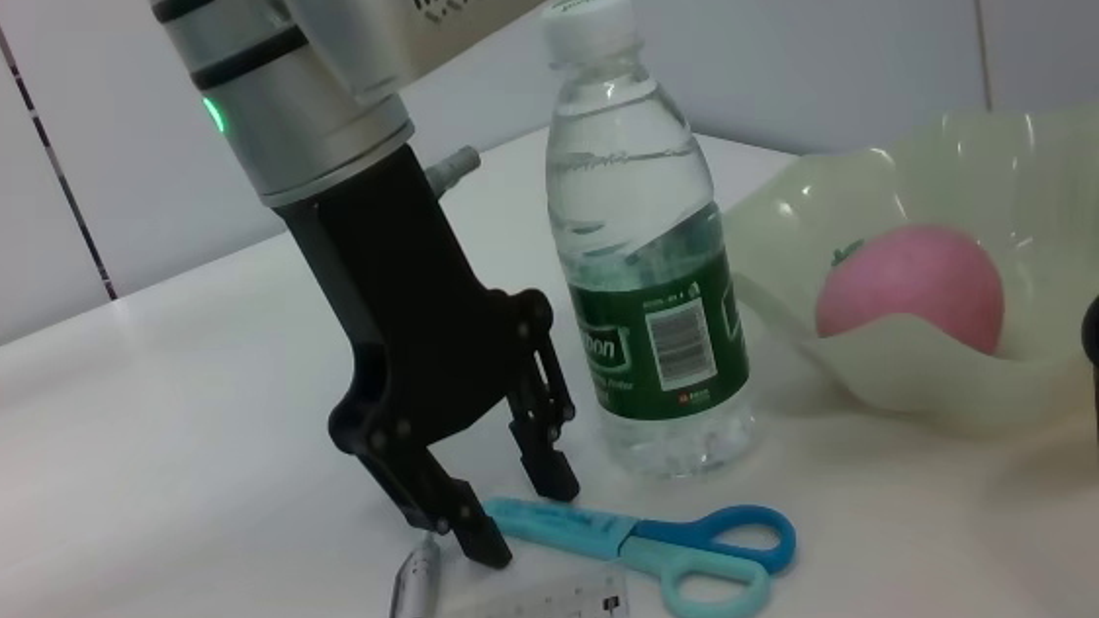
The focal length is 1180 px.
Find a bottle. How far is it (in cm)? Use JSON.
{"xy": [648, 272], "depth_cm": 40.1}
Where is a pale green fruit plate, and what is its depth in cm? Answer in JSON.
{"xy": [943, 370], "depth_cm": 39.4}
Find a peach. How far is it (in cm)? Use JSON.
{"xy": [914, 294], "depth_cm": 42.1}
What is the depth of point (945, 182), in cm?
53.9
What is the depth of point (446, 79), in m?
0.897
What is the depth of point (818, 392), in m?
0.477
